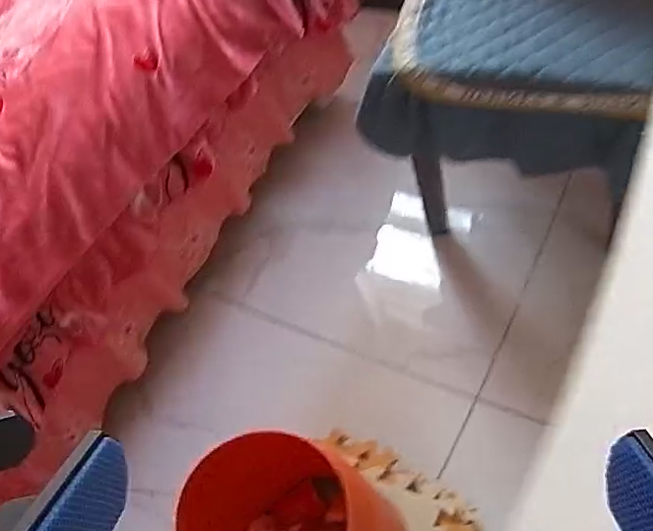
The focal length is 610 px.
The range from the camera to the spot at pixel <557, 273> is 103.8 centimeters.
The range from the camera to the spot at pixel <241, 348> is 114.5 centimeters.
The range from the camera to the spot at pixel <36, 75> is 87.2 centimeters.
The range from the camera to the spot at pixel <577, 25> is 80.8 centimeters.
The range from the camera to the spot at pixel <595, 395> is 23.1 centimeters.
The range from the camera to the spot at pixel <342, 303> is 113.8 centimeters.
